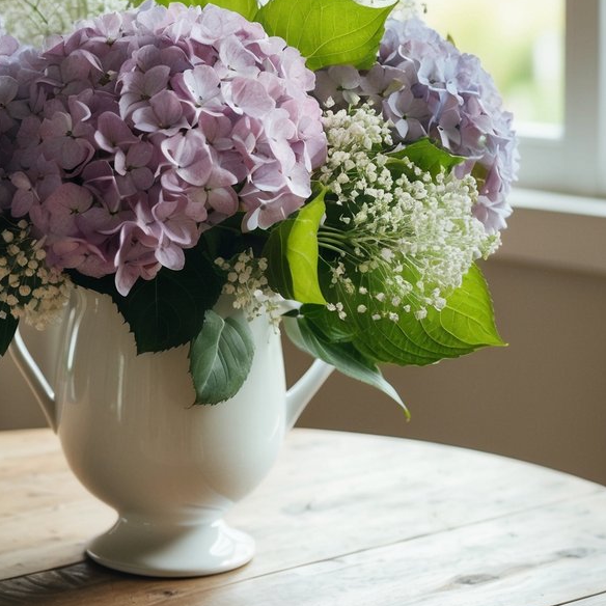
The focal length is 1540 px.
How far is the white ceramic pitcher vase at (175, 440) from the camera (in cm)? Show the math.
Endpoints: (18, 368), (331, 368)
Physical size ~ 26.9 cm
Size in pixels = 331 - 18 = 313 px
Distance from the camera = focal length * physical size / size in pixels = 1540 * 26.9 / 313 = 132.4 cm
